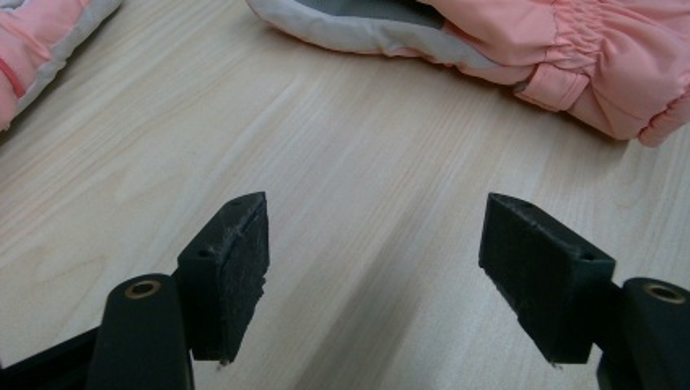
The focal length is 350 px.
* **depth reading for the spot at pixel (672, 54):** 132 millimeters
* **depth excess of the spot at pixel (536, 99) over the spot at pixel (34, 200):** 28 millimeters
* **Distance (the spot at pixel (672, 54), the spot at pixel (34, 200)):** 251 millimeters
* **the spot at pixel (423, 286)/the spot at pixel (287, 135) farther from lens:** the spot at pixel (287, 135)
